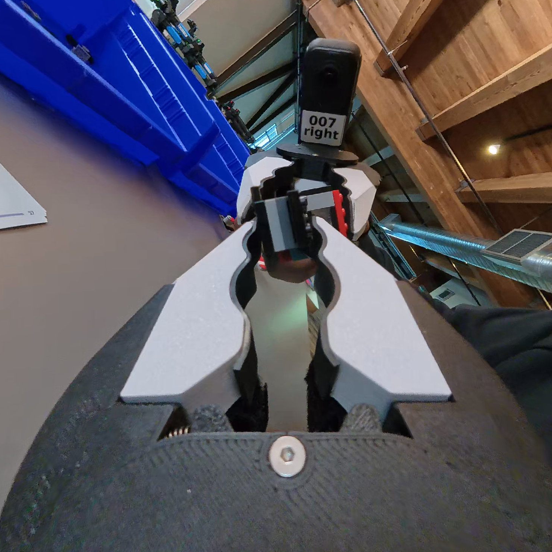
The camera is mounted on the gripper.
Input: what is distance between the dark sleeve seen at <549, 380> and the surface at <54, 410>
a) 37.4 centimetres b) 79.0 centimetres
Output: a
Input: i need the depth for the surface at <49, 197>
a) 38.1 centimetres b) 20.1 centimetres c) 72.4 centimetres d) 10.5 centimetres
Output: b
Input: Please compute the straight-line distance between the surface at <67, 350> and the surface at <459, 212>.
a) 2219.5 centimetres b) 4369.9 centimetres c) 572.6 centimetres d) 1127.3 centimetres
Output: c
